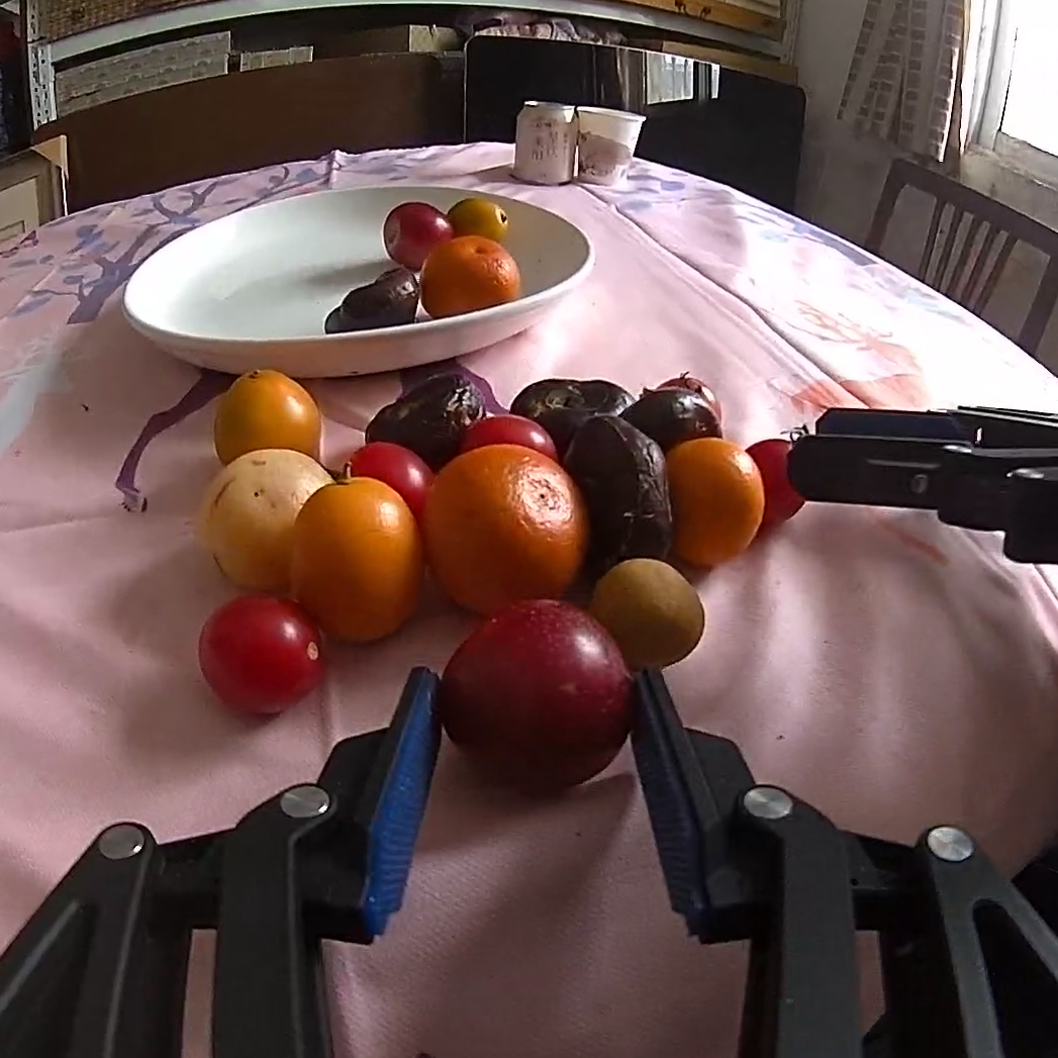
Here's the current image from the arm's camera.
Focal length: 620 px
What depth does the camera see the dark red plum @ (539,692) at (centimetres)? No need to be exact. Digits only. 10
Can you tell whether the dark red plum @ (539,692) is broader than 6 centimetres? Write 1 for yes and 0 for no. 0
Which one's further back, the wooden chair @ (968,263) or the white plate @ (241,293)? wooden chair
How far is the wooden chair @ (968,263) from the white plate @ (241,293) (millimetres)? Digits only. 1026
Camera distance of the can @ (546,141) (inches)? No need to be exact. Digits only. 22
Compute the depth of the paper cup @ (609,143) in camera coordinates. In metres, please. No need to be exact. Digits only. 0.56
